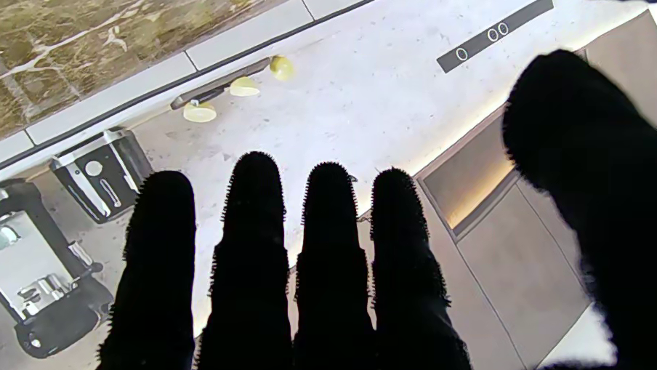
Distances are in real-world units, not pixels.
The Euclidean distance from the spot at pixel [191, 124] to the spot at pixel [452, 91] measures 0.523 m.
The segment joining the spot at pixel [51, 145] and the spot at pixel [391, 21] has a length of 0.617 m.
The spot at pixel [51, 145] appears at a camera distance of 0.532 m.
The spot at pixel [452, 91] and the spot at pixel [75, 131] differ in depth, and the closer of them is the spot at pixel [75, 131].
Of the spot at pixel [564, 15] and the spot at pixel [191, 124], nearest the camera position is the spot at pixel [191, 124].
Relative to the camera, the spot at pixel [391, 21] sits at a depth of 0.781 m.
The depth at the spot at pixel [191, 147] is 0.599 m.
